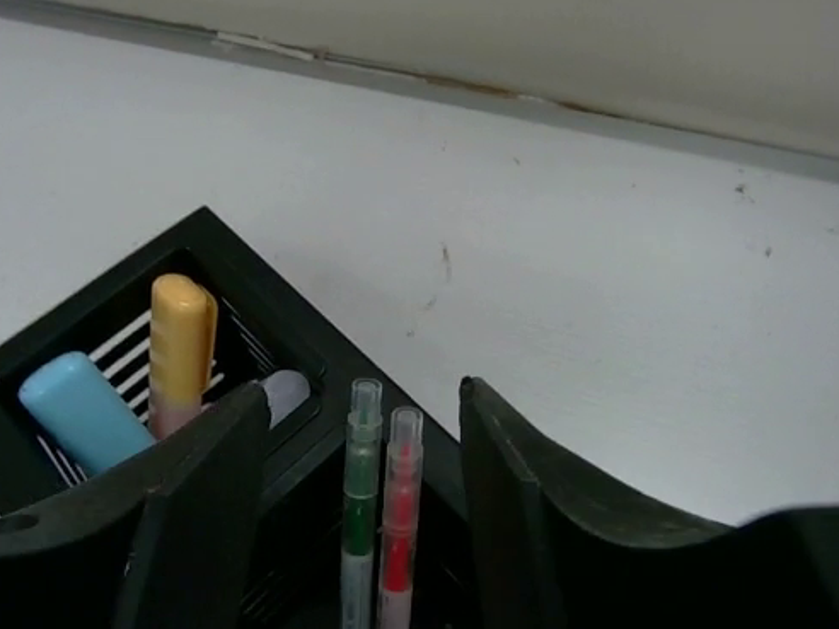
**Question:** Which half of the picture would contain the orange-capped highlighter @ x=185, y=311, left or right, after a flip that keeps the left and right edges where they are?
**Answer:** left

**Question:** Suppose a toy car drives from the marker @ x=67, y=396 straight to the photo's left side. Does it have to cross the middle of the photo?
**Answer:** no

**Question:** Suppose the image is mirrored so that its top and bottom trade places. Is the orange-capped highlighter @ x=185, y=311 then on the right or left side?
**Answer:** left

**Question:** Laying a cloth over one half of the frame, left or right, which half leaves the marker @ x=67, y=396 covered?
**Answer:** left

